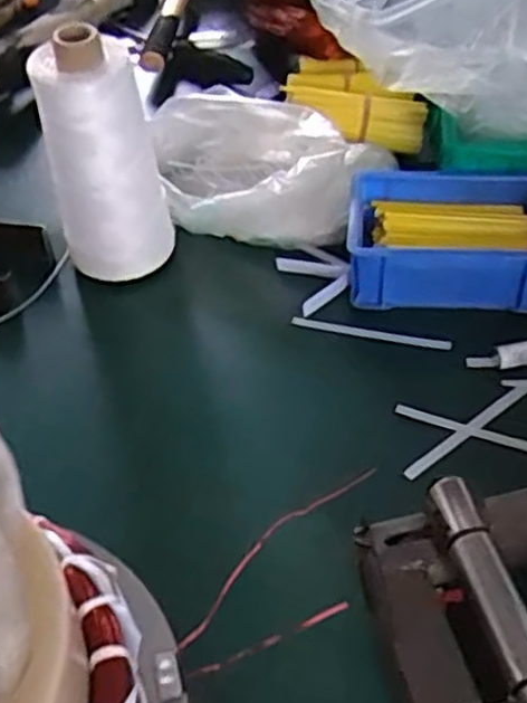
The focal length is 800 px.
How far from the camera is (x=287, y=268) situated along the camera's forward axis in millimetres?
601

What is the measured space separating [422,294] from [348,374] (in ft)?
0.265

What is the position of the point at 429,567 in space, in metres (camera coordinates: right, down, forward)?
(0.084, 0.109, 0.397)

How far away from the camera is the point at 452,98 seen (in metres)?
0.576

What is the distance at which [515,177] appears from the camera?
568 millimetres

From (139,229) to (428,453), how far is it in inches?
10.54

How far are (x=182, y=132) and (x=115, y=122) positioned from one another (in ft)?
0.477

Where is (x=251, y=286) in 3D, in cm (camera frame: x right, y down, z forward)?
(-0.9, -4.8, 60.6)

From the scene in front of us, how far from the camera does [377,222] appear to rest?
1.892ft

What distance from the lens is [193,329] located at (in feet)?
1.935

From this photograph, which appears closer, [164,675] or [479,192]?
[164,675]

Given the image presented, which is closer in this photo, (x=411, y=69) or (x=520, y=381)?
(x=520, y=381)

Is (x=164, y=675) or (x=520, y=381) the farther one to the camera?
(x=520, y=381)

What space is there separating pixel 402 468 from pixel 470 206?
219 millimetres

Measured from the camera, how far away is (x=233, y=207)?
590mm

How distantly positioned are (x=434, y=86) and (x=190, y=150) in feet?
0.676

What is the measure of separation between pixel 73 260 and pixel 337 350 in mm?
212

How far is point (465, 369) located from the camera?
522 millimetres

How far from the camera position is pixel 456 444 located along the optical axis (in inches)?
19.08

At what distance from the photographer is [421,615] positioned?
1.242ft

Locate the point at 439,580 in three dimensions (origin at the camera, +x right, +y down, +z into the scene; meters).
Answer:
(0.092, 0.120, 0.413)

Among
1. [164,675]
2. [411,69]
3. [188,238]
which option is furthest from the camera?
[188,238]

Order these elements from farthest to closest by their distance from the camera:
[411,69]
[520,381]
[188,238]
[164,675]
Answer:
[188,238], [411,69], [520,381], [164,675]
